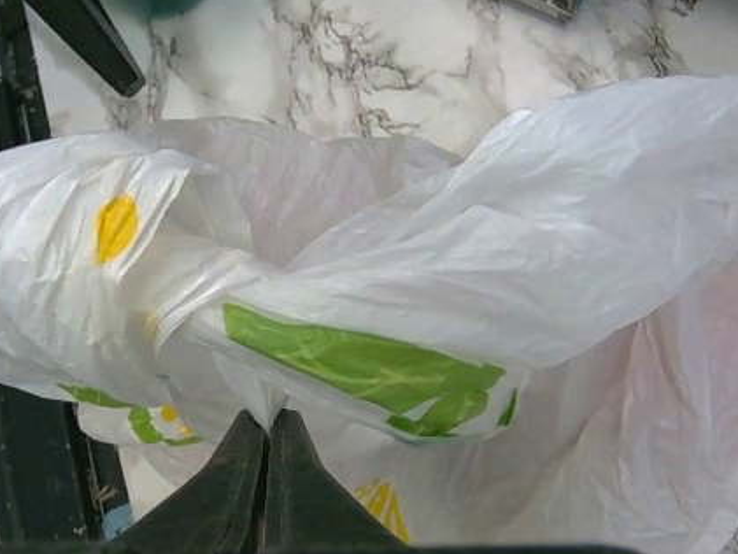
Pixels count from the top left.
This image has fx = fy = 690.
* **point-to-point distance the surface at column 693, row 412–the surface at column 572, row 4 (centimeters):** 23.4
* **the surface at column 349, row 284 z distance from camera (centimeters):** 11.0
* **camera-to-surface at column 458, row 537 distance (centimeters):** 22.5
